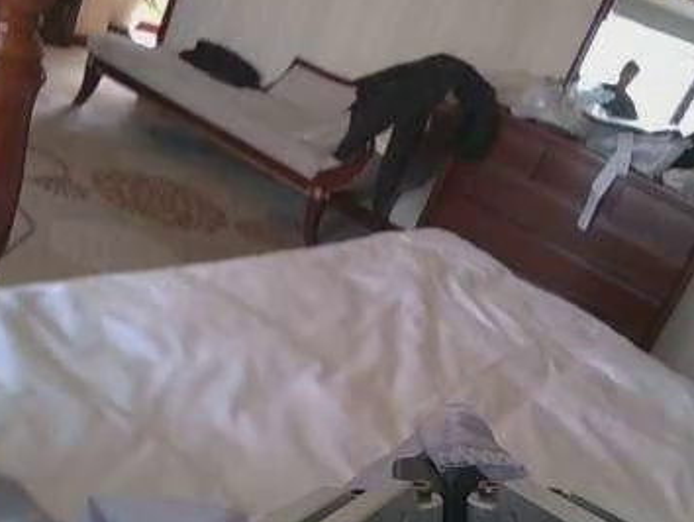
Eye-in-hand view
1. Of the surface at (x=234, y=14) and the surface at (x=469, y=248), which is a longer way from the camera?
The surface at (x=234, y=14)
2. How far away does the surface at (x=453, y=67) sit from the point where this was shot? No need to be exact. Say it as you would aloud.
Three hundred eighteen centimetres
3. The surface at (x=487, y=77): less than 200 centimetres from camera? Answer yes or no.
No
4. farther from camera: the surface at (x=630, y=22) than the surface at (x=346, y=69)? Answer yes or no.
No
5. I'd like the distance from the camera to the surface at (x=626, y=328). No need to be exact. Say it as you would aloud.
Three hundred ten centimetres
